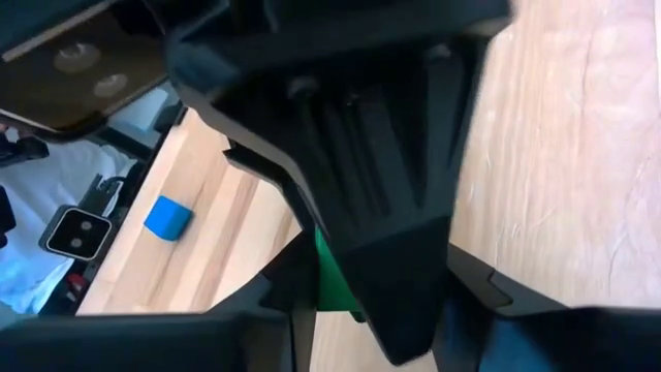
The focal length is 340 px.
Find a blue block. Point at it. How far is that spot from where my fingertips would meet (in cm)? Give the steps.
Where the fingertips would meet: pixel (364, 245), depth ≈ 10.9 cm
Blue block: pixel (168, 217), depth ≈ 27.4 cm
Ahead = object depth - fingertip depth = 27.4 - 10.9 = 16.5 cm
Right of the fingertips ≈ -14.4 cm
Down from the fingertips ≈ 0.5 cm
Straight-line distance = sqrt(ahead^2 + right^2 + down^2) = sqrt(16.5^2 + (-14.4)^2 + 0.5^2) = 21.9 cm
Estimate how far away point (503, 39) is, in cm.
21.1
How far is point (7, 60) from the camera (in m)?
0.068
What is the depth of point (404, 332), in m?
0.074
